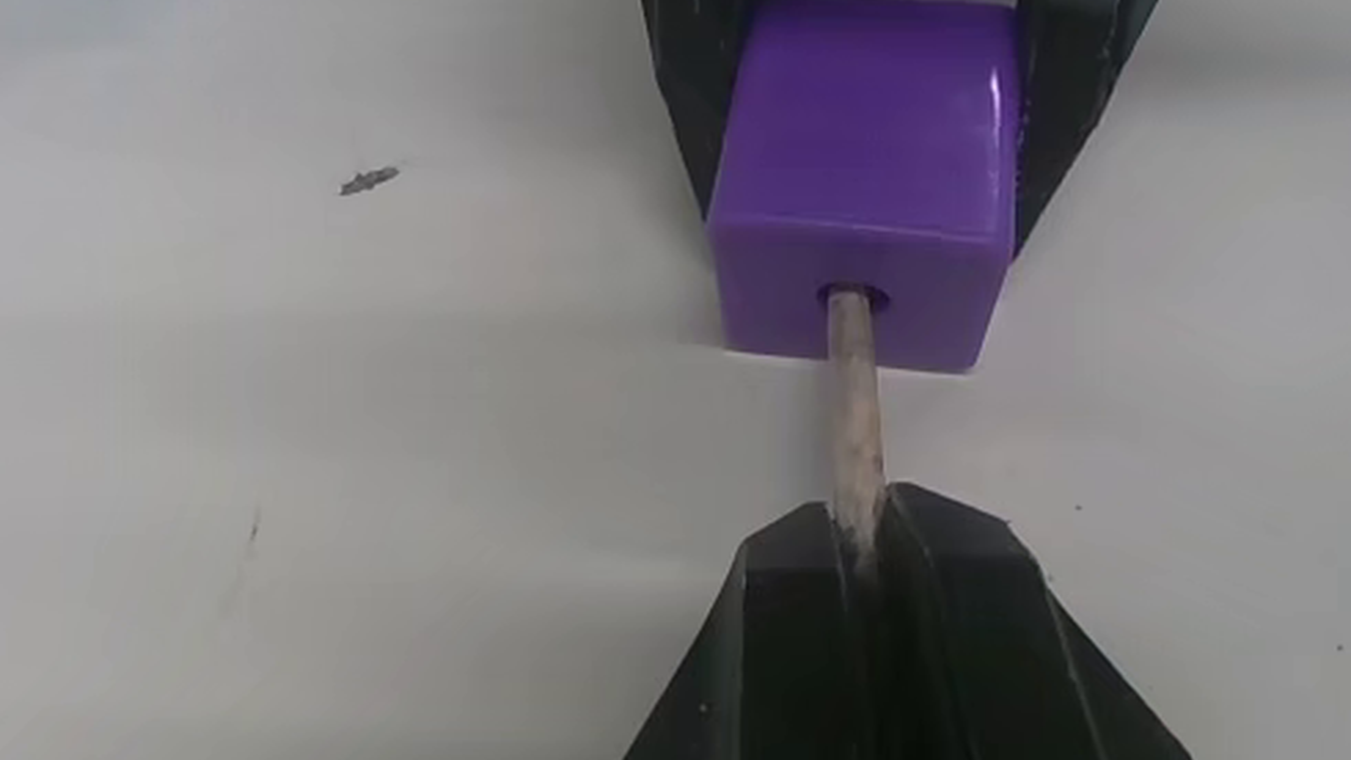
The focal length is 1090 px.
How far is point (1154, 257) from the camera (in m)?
0.127
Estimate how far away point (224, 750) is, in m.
0.113
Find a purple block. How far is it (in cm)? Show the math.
Location: (870, 174)
Opposite edges: (720, 167), (1013, 192)
Size in the image = √((1013 − 720)² + (192 − 167)²) = 294 px
Real size ≈ 2.8 cm
Depth = focal length × real size / size in the image = 1090 × 2.8 / 294 = 10.4 cm
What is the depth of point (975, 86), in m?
0.105
